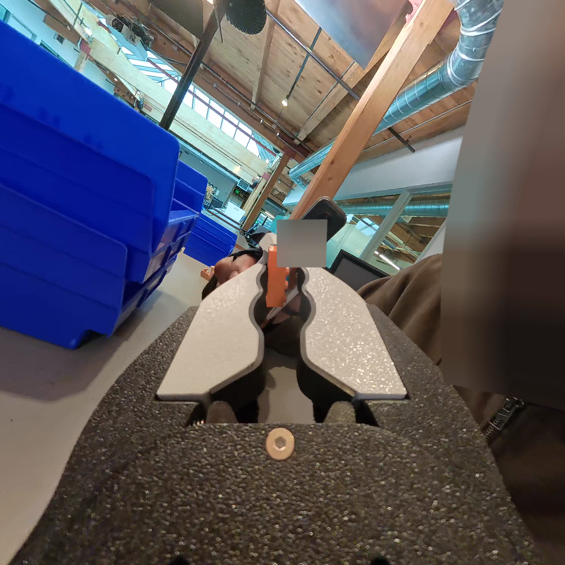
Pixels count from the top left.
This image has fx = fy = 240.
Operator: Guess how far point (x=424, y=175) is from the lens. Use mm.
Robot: From the viewpoint of this photo, point (x=424, y=175) is 2853 mm away.
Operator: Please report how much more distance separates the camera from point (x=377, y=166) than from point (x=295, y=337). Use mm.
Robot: Along the depth axis, point (x=377, y=166) lies beyond point (x=295, y=337) by 3737 mm.
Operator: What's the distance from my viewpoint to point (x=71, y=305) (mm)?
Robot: In this image, the depth of point (x=71, y=305) is roughly 173 mm.
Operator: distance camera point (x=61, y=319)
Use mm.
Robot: Measured from the camera, point (x=61, y=319) is 176 mm away.
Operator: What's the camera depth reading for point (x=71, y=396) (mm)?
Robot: Point (x=71, y=396) sits 157 mm from the camera.
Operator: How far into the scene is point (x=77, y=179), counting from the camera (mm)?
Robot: Point (x=77, y=179) appears at a camera distance of 148 mm.
